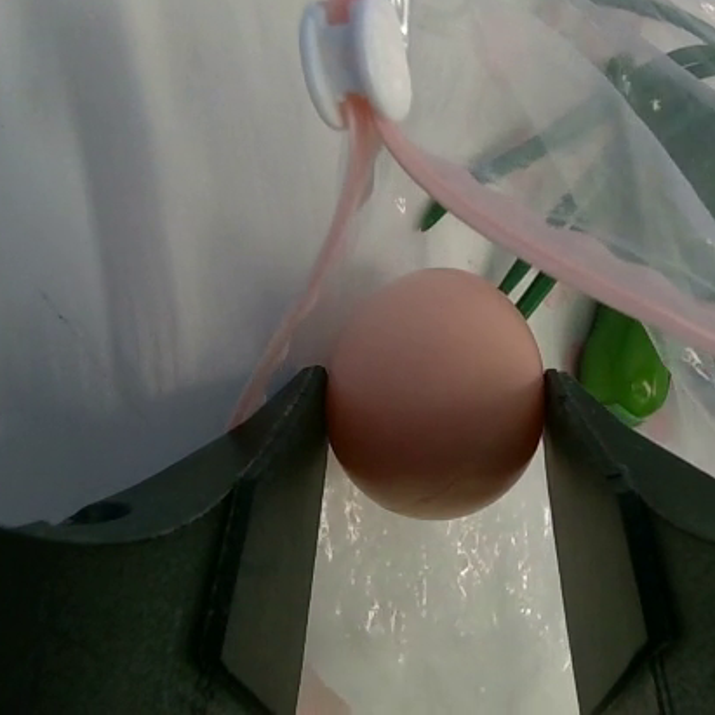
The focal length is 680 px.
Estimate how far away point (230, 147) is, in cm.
14.2
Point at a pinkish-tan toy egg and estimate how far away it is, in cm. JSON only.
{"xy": [435, 376], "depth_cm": 13.0}
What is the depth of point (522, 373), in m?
0.137
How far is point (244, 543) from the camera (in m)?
0.078
